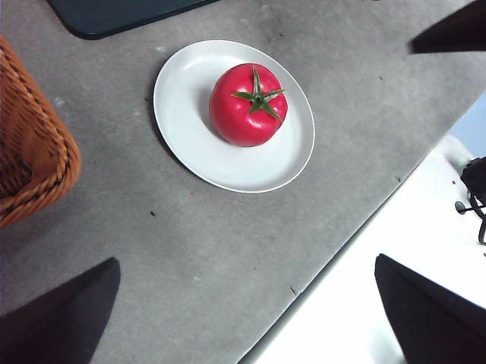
Choose which is longer in real life, the plate @ x=262, y=168 or the tomato @ x=247, y=101.
=> The plate.
Which direction, right or left, gets the tomato @ x=247, y=101 over to the wicker basket @ x=39, y=152?
=> Left.
left or right: which way does the wicker basket @ x=39, y=152 go to reach the plate @ x=262, y=168?
=> Right.
